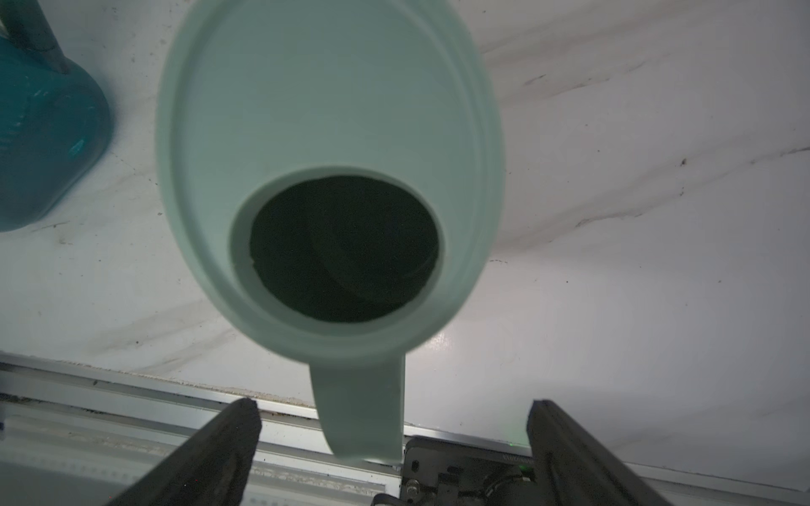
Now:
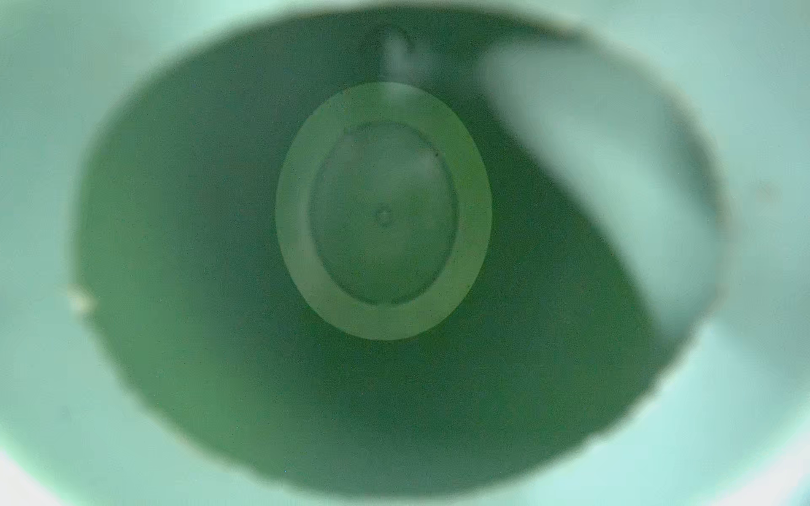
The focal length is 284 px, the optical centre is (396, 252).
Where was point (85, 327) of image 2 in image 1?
moved
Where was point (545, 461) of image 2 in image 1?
moved
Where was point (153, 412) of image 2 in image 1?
moved
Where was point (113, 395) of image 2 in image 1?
moved
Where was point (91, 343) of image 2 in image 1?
moved
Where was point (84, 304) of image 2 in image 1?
moved
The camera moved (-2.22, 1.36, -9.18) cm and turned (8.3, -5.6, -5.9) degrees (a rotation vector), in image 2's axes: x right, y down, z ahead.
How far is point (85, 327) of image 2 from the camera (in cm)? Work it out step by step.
Match in image 1: it moved, so can't triangulate
Depth ≈ 2.7 cm
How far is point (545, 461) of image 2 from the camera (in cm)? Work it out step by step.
Match in image 1: it moved, so can't triangulate
Depth ≈ 3.3 cm
